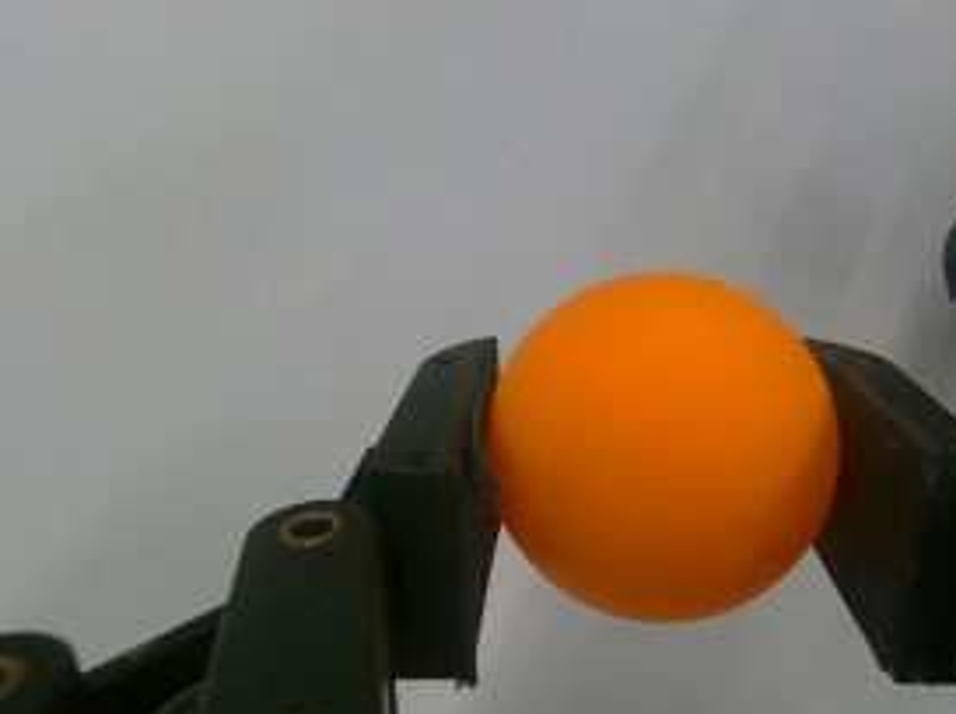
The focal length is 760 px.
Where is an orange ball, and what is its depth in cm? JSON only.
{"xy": [660, 411], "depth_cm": 8.0}
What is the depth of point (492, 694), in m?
0.17
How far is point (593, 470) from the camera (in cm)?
8.1
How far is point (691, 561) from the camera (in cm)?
8.2
